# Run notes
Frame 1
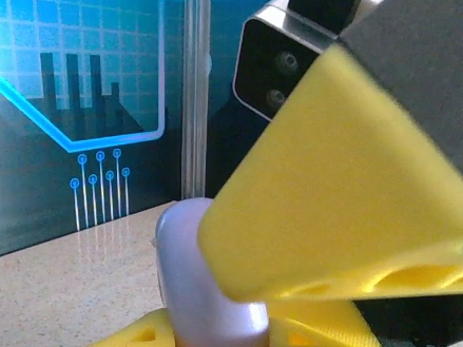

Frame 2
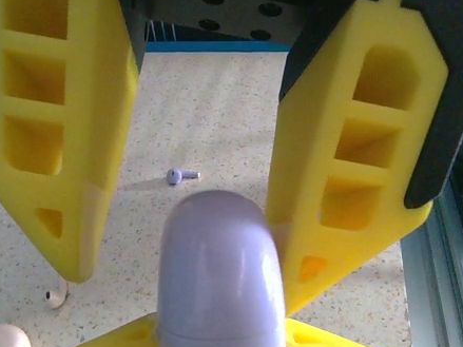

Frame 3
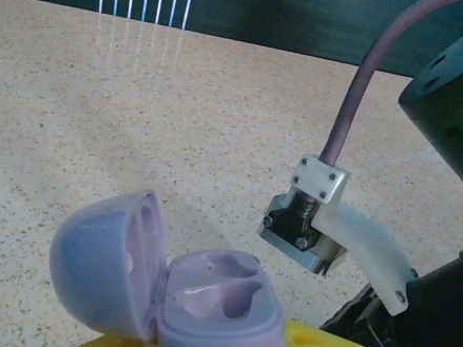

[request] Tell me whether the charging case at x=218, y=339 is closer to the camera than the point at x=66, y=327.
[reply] Yep.
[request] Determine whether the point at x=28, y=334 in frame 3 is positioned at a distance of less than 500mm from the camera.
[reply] Yep.
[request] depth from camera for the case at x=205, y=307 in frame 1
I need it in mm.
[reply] 76mm.
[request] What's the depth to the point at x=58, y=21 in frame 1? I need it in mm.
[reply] 618mm.
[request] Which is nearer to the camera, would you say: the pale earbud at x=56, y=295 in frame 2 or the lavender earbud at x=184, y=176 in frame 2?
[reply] The pale earbud.
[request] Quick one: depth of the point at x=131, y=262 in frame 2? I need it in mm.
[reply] 344mm.
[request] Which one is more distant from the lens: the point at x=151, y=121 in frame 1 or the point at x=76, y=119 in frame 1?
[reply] The point at x=151, y=121 in frame 1.
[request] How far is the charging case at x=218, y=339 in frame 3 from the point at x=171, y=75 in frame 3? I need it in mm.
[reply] 448mm.
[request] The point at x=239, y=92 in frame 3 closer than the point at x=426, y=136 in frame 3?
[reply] Nope.
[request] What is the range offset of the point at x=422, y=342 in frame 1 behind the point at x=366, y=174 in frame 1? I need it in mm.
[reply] 82mm.
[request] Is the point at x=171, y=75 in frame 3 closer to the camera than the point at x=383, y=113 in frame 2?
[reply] Nope.
